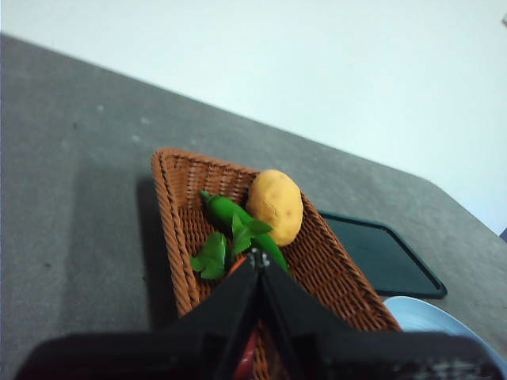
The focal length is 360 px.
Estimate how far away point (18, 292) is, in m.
0.24
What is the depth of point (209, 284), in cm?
31.6
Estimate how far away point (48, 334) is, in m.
0.23
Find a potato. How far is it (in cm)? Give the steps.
Position in the image: (275, 203)
Edges: (254, 178), (299, 228)
Span in the image = √((299 − 254)² + (228 − 178)²) = 67 px
True span ≈ 7.7 cm
Depth = focal length × true span ÷ span in the image = 360 × 7.7 ÷ 67 = 41.4 cm
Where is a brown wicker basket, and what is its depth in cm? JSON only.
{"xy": [321, 264], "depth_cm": 37.8}
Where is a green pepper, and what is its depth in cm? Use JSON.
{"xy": [220, 207], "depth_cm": 38.2}
